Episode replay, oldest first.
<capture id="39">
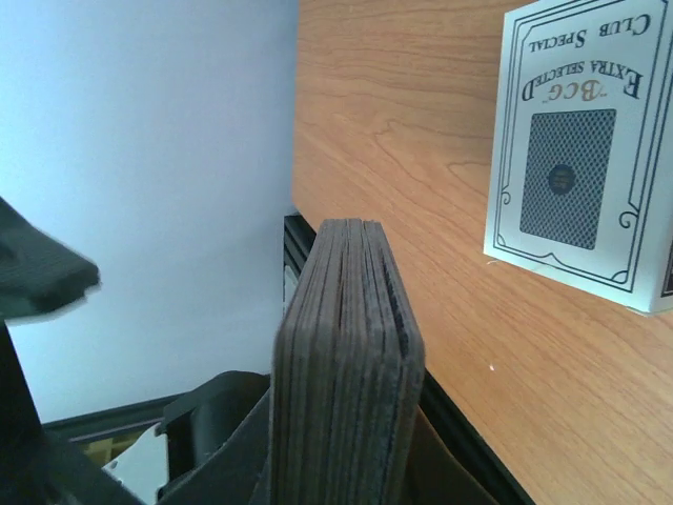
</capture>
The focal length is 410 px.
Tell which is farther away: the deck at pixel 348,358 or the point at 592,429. the point at 592,429
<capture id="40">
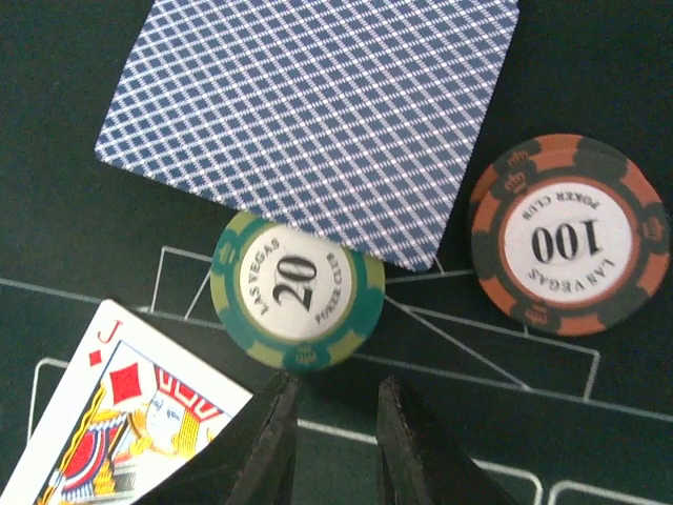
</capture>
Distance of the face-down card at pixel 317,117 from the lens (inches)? 3.6 inches
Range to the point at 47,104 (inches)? 4.6 inches
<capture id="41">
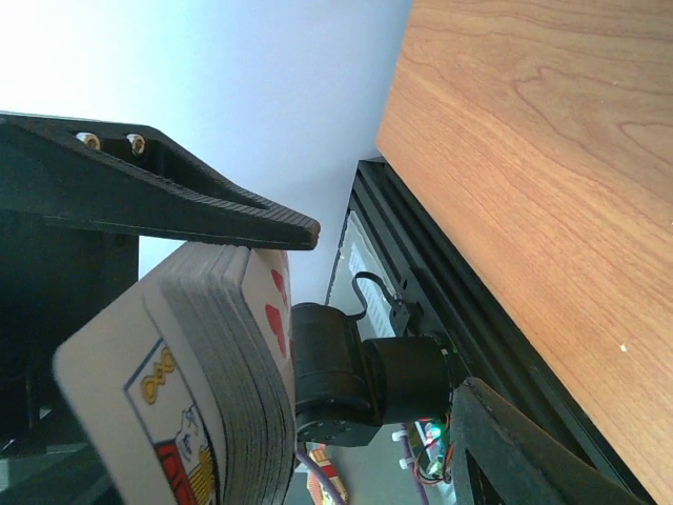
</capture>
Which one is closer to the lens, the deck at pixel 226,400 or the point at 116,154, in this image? the deck at pixel 226,400
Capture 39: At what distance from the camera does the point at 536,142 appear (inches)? 5.3 inches
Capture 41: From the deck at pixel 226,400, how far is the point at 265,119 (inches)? 17.4 inches
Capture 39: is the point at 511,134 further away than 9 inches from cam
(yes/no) no
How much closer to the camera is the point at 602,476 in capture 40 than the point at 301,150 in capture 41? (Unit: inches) 16.4 inches
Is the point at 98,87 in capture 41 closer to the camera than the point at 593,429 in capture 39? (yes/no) no
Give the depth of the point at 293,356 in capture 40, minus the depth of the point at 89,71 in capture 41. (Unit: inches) -12.4 inches
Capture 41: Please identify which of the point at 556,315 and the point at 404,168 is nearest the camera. the point at 556,315
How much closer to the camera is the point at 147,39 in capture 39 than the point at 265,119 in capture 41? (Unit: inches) 2.8 inches
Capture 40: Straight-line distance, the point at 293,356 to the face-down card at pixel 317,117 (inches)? 2.1 inches
